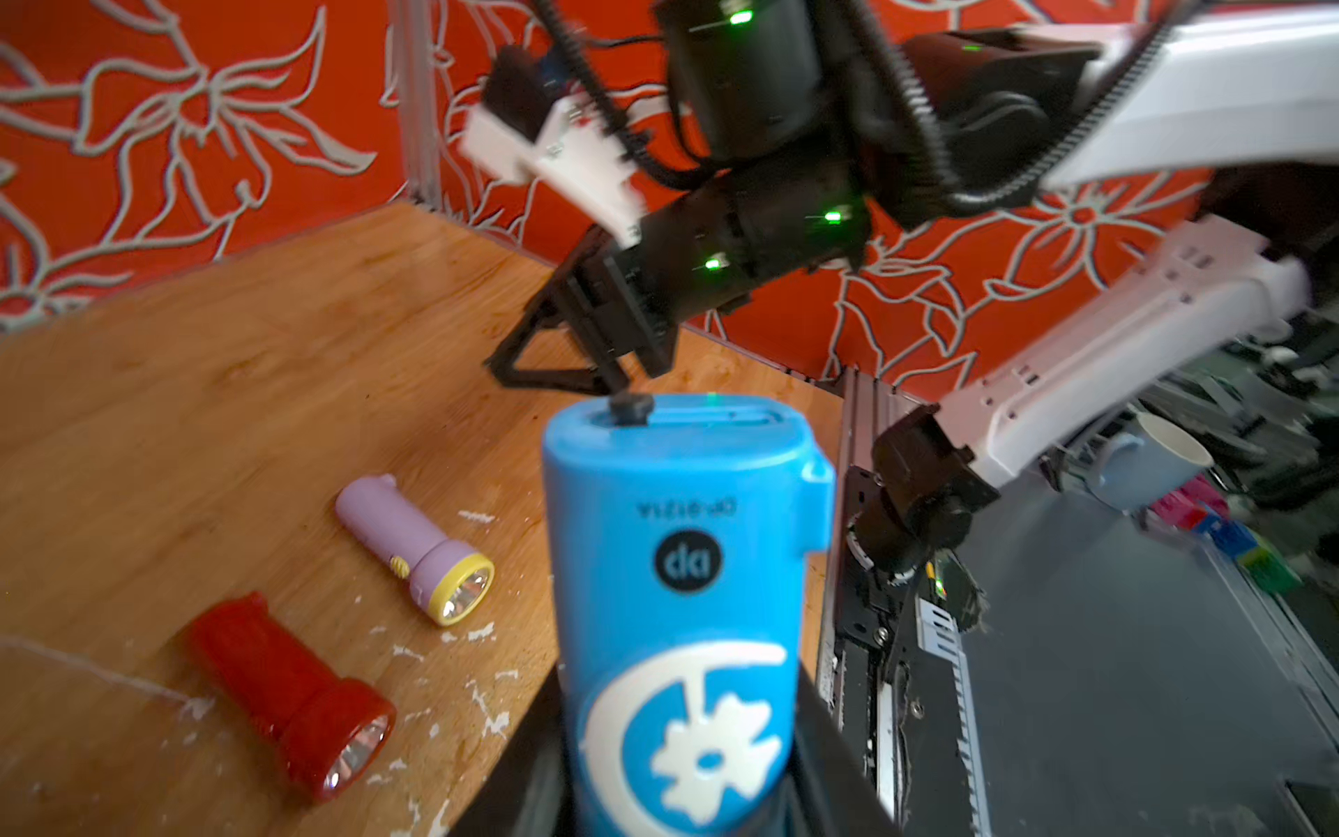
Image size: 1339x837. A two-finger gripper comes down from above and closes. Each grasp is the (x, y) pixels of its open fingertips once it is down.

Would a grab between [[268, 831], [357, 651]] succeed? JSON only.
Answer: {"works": true}

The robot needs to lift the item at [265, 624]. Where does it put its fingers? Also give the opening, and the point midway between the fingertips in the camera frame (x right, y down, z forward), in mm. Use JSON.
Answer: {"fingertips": [[227, 748], [337, 645]], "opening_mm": 59, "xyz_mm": [-224, 154, 267]}

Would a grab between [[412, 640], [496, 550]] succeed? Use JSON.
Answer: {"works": false, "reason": "off_balance"}

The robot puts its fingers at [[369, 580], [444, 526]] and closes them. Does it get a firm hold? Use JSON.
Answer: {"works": true}

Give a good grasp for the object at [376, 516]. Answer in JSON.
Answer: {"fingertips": [[363, 596], [455, 520]]}

